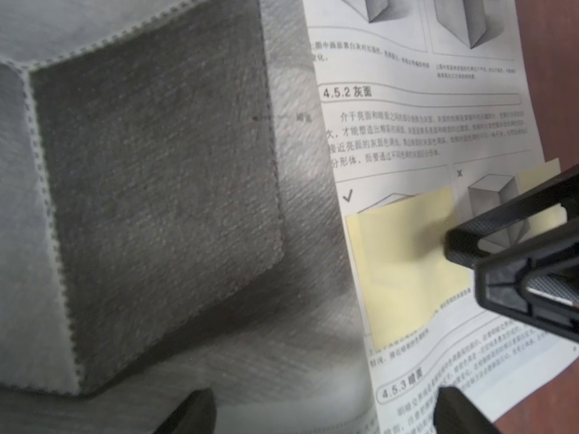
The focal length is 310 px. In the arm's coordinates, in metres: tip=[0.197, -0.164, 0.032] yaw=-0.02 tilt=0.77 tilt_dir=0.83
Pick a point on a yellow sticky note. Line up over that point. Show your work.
Yellow sticky note: at (403, 269)
Going straight down, the gripper lands at: (299, 370)
Offset right in the image: about 0.053 m
Offset up in the image: about 0.032 m
Image right, in the arm's axes = (cos(yaw), sin(yaw)) = (cos(-0.02), sin(-0.02)) = (1.000, -0.020)
Image up, in the arm's axes = (-sin(yaw), cos(yaw)) = (0.020, 1.000)
Move = offset right * image right + offset up * image up = 0.053 * (1.000, -0.020) + 0.032 * (0.020, 1.000) = (0.054, 0.031) m
Target = tip + move = (0.197, -0.164) + (0.054, 0.031) = (0.251, -0.133) m
Length of the move = sqrt(0.054^2 + 0.031^2) = 0.062 m
Lined up already (within 0.02 m)? 0.062 >= 0.02, so no
